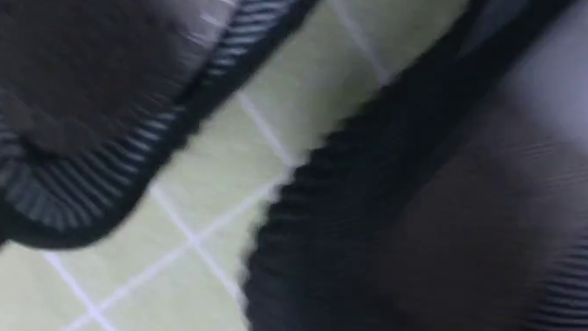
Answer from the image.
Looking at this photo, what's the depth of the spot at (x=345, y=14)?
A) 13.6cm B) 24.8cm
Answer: B
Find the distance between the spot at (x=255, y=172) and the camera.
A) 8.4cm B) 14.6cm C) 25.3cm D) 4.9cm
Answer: C
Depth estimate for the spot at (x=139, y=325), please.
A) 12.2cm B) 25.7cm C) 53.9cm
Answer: B
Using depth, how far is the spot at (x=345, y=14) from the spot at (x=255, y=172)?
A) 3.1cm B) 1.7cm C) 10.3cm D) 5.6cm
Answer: D
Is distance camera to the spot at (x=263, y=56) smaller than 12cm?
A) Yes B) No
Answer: B
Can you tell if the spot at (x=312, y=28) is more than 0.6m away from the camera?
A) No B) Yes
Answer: A
